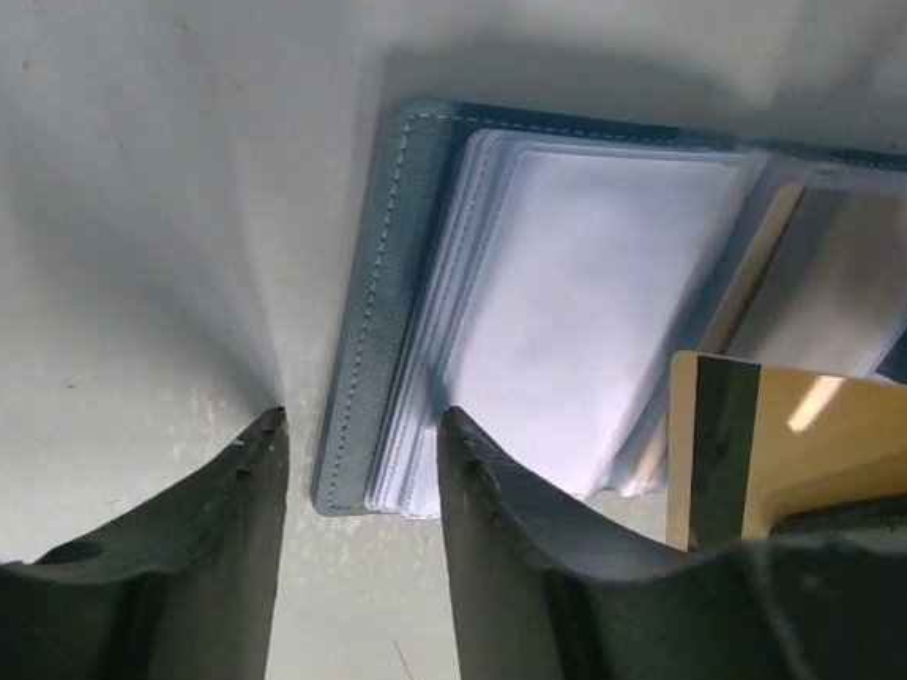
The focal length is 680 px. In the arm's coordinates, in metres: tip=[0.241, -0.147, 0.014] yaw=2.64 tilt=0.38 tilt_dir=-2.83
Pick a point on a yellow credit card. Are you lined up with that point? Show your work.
Yellow credit card: at (797, 440)
Going straight down, the gripper lands at: (353, 407)
Offset right in the image ≈ 0.093 m
Offset up in the image ≈ -0.003 m
Image right, in the arm's axes = (cos(yaw), sin(yaw)) = (cos(2.64), sin(2.64)) = (-0.877, 0.481)
Image up, in the arm's axes = (-sin(yaw), cos(yaw)) = (-0.481, -0.877)
Move = offset right × image right + offset up × image up = 0.093 × (-0.877, 0.481) + (-0.003) × (-0.481, -0.877) = (-0.080, 0.047) m
Target = tip + move = (0.241, -0.147) + (-0.080, 0.047) = (0.161, -0.100) m
Length of the move = √((-0.080)² + 0.047²) = 0.093 m
Lined up (within 0.02 m)? 0.093 ≥ 0.02, so no
